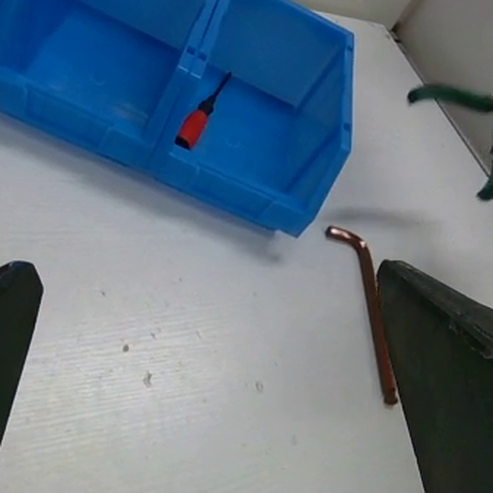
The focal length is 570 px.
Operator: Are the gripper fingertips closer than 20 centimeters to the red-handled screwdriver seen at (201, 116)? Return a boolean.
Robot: false
